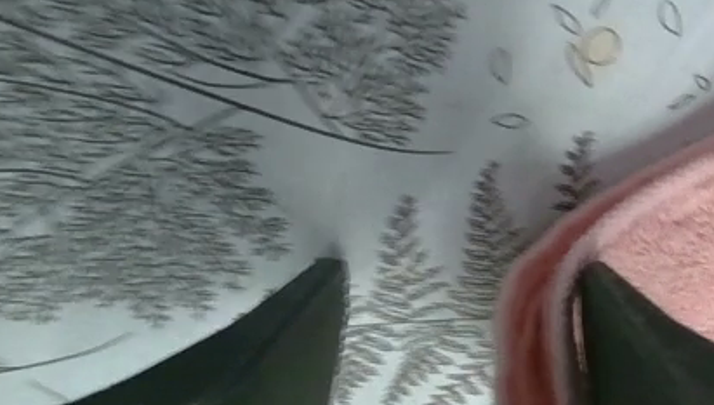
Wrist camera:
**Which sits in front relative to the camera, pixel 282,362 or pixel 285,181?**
pixel 282,362

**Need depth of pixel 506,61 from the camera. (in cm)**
13.1 cm

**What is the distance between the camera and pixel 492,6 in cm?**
12.4 cm

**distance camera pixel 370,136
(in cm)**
13.6 cm

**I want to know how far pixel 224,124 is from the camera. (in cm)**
13.0 cm

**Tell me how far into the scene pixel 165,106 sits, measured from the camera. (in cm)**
12.6 cm

